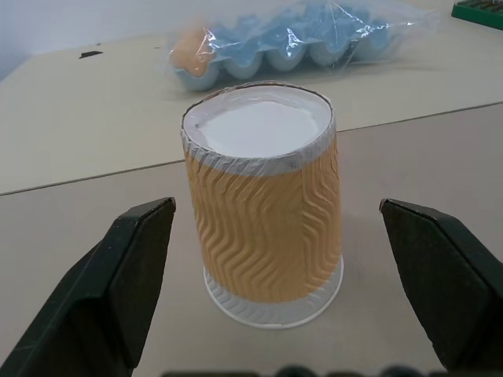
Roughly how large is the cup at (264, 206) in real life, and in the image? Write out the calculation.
Real size ≈ 10.6 cm
Edges: (255, 83), (273, 327)
Size in pixels = √((273 − 255)² + (327 − 83)²) = 245 px
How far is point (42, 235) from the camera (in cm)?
19.4
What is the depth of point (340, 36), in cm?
32.3
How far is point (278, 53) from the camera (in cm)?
31.9
